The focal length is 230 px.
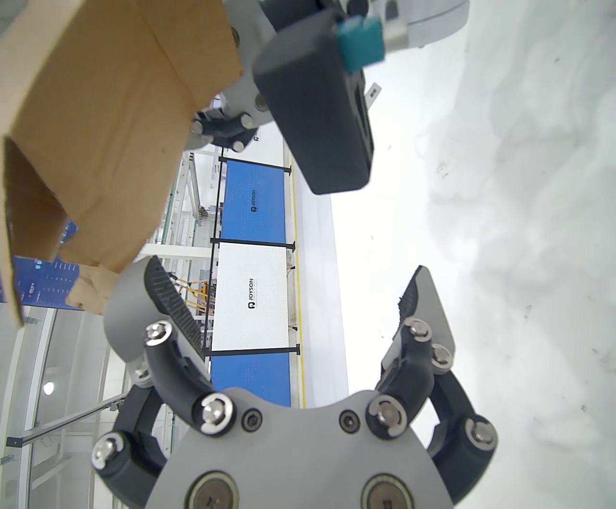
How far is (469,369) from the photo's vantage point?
0.797 feet

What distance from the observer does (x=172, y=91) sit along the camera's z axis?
0.398ft

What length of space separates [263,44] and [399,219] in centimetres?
30.3

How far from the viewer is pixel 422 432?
294 mm

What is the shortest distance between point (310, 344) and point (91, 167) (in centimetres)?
255.3

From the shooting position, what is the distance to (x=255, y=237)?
322.2cm

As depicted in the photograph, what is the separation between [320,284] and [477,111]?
212.5cm

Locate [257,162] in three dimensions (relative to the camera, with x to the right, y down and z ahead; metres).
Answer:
(-0.679, -1.585, 3.687)

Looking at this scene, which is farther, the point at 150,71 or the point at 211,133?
the point at 211,133

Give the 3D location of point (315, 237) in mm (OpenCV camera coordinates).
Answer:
(178, -256, 2548)

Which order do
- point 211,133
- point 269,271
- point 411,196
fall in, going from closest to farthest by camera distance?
point 211,133, point 411,196, point 269,271

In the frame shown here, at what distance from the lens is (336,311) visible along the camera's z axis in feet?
6.51

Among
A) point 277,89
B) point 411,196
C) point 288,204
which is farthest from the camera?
point 288,204

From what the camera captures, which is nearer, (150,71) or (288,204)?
(150,71)

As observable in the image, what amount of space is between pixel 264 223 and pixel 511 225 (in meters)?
3.24

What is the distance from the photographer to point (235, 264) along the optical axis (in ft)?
9.89

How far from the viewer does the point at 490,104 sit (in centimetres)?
23.4

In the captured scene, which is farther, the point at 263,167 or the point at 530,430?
the point at 263,167

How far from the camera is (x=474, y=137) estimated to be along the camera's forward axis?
0.828ft

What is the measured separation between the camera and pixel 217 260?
302.5 cm

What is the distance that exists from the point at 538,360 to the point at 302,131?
264mm

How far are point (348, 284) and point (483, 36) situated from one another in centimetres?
42.4

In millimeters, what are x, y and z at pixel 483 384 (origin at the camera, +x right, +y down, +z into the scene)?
(191, 128, 227)
